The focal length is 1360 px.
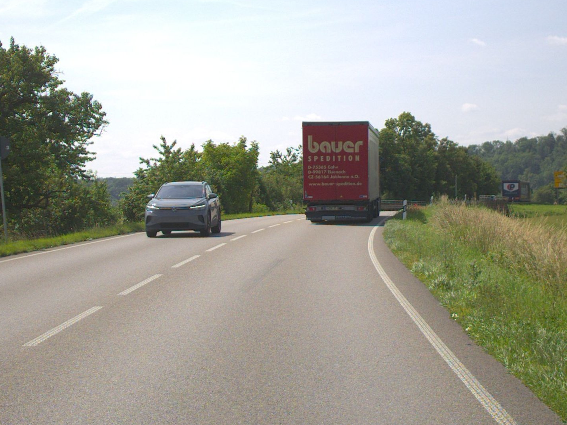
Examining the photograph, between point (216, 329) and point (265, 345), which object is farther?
point (216, 329)

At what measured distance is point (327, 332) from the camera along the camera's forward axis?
13.7m

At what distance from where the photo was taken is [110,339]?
42.7ft

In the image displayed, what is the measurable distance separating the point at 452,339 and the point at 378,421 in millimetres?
4816

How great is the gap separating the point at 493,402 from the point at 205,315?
20.9 feet

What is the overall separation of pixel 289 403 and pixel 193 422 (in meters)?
0.97

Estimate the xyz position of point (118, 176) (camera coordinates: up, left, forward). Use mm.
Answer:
(1723, 7973, 65522)

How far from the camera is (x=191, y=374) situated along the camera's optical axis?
10.6m

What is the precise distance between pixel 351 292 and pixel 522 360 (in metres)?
7.45

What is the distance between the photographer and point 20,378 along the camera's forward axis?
1039 cm

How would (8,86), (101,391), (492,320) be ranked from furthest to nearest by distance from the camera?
(8,86), (492,320), (101,391)

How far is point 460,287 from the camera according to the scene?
63.2 feet

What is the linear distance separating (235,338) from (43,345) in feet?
6.08

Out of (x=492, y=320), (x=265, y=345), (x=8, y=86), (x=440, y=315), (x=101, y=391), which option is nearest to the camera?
(x=101, y=391)

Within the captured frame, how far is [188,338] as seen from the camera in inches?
514

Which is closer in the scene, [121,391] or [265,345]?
[121,391]

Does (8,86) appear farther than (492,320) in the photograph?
Yes

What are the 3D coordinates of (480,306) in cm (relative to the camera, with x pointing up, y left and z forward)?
(-102, -215, 1490)

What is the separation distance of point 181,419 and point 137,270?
14660 millimetres

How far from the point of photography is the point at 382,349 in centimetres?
1248

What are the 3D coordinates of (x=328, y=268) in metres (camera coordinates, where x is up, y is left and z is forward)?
(-0.98, -0.79, 23.99)

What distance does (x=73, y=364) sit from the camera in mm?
11251

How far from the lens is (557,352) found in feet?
37.8
